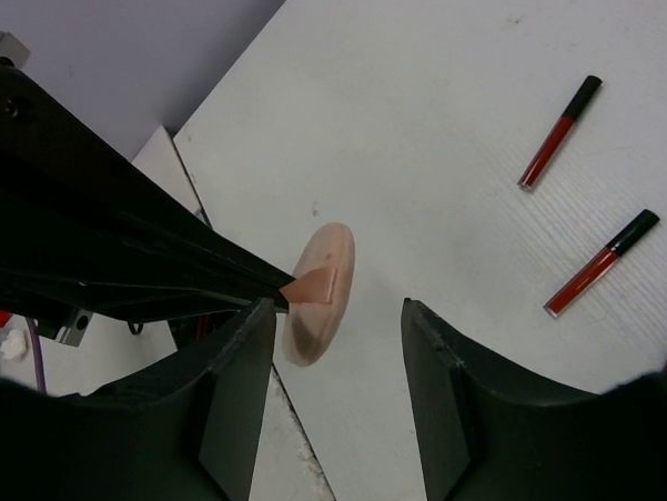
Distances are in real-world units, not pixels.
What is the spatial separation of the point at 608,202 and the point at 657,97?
0.288ft

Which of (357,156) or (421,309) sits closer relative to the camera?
(421,309)

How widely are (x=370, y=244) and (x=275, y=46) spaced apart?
12.49 inches

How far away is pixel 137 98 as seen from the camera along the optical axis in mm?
640

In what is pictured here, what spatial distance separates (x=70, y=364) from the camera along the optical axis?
2.335ft

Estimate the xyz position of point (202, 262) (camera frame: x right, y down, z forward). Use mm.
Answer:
(-49, 5, 164)

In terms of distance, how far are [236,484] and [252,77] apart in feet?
1.902

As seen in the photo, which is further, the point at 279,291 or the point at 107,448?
the point at 279,291

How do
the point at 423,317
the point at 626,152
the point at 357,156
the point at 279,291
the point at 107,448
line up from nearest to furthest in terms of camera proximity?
the point at 107,448, the point at 423,317, the point at 279,291, the point at 626,152, the point at 357,156

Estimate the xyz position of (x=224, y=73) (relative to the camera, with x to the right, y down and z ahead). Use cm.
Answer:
(-16.9, -27.4, 67.2)

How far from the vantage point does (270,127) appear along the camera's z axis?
55.6 centimetres

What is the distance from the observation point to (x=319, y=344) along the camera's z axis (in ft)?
0.520

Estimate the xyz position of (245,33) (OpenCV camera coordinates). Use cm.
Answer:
(-12.9, -31.9, 63.8)

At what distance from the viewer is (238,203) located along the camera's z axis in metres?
0.565

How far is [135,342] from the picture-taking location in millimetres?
624

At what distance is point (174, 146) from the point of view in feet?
2.201

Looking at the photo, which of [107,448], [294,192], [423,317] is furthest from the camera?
[294,192]

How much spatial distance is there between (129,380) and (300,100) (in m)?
0.501

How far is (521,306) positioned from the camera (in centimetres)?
35.9

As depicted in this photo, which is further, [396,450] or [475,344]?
[396,450]

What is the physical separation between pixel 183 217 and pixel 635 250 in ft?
1.060

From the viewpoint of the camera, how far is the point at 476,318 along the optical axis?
37.6 cm

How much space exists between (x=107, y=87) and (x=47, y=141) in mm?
566
